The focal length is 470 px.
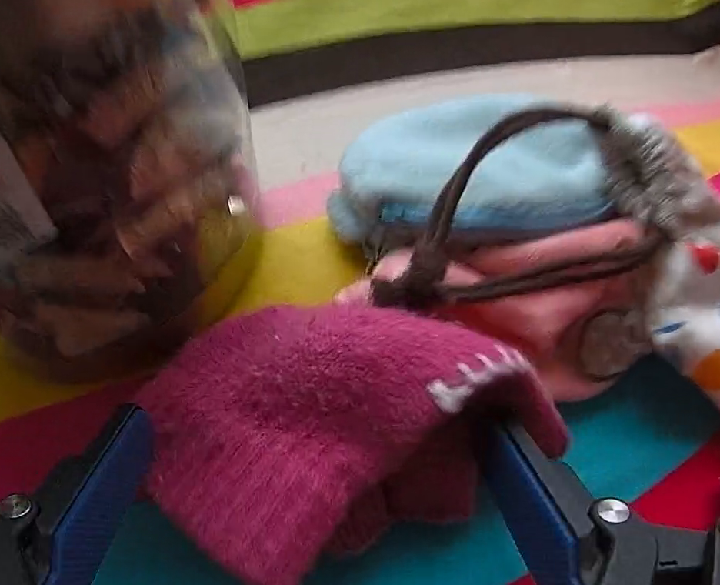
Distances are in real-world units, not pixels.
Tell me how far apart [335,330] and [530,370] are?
0.04 metres

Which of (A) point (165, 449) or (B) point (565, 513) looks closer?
(B) point (565, 513)

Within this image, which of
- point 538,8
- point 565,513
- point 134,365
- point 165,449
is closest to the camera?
point 565,513

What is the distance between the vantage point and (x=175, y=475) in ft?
0.33

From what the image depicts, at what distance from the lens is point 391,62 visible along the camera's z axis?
252 mm

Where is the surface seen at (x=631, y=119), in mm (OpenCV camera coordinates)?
(94, -57, 134)

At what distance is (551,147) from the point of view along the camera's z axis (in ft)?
0.47

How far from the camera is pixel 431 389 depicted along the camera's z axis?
91 millimetres

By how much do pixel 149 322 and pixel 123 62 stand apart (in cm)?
8.0

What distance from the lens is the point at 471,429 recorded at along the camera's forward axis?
0.11 meters

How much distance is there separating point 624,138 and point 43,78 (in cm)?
16.1

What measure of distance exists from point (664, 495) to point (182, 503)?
0.495ft

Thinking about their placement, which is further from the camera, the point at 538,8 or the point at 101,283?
the point at 538,8

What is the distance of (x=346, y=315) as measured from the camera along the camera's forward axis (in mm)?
111

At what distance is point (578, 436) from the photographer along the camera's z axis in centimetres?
14.0

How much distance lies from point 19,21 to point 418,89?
0.22 metres

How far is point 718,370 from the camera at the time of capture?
0.396 ft

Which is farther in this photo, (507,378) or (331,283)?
(331,283)

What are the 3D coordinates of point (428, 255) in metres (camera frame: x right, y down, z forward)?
(0.018, -0.009, 0.120)

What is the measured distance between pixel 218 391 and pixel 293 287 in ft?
0.22

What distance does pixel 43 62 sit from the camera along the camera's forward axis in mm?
65

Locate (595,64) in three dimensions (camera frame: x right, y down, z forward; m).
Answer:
(0.175, -0.161, 0.284)

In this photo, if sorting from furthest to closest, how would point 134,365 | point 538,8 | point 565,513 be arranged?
point 538,8 > point 134,365 > point 565,513
